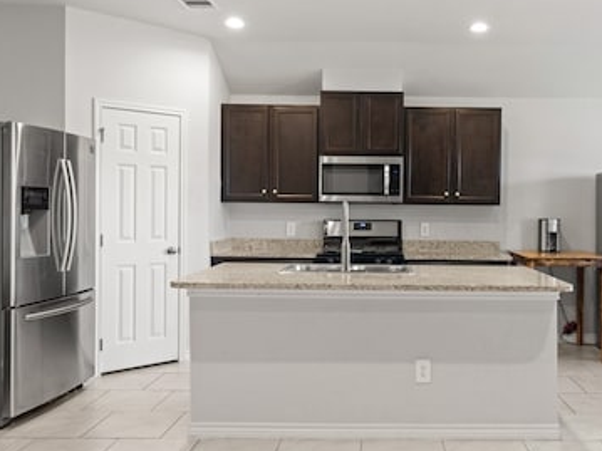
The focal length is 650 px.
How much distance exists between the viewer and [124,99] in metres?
5.19

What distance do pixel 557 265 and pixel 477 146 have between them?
128 cm

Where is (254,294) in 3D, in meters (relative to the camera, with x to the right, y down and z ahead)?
(-0.24, 0.37, 3.54)

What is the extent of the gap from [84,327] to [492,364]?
2.74 metres

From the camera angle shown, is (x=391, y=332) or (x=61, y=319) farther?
(x=61, y=319)

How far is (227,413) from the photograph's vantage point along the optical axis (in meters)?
3.61

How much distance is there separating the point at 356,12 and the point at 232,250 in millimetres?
2520

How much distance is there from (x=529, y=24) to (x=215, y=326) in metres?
3.19

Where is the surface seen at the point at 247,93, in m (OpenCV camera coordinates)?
(-0.49, -1.26, 6.31)

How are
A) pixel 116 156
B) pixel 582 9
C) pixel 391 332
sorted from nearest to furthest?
pixel 391 332 < pixel 582 9 < pixel 116 156

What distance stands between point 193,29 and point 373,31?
4.69ft

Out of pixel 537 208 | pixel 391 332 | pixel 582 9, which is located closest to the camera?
pixel 391 332

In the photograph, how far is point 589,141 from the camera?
19.7 ft

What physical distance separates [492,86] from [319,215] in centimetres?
205

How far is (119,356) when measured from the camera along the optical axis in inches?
204

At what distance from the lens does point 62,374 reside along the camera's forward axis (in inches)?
173

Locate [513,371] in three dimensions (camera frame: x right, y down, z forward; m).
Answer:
(1.14, 0.79, 3.39)

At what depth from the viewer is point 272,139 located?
5998mm

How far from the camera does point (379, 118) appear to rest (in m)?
5.75

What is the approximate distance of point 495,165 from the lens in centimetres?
573

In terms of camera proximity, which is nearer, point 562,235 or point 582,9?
point 582,9

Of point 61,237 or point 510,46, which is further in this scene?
point 510,46

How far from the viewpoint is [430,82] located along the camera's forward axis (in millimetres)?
5960
